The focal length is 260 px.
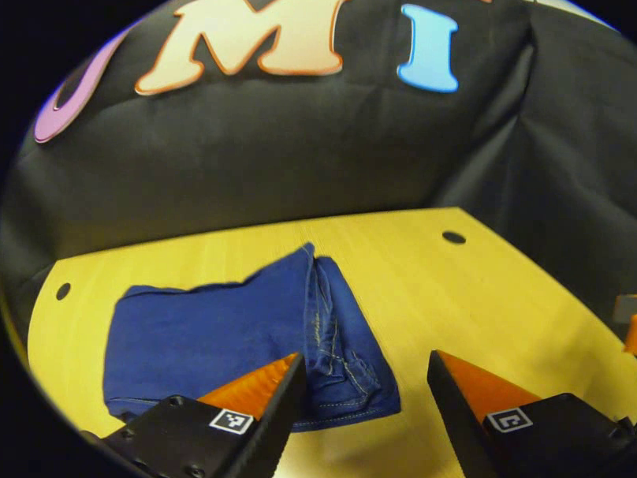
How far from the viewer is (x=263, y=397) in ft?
0.284

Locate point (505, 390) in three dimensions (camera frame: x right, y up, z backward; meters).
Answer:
(0.075, -0.072, -0.065)

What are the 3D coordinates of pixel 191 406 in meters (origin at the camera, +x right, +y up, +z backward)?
(-0.052, -0.066, -0.065)

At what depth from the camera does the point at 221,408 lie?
68 millimetres

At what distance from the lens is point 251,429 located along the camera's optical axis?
60 mm

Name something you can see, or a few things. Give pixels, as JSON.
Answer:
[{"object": "yellow wooden table", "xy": [519, 315]}, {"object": "dark blue jeans", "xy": [235, 338]}]

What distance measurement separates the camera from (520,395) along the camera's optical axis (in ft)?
0.190

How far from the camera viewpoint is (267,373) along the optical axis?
4.41 inches

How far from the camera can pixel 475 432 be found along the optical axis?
0.048 meters

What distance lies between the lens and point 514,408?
0.047m

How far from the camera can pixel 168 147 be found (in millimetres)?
349
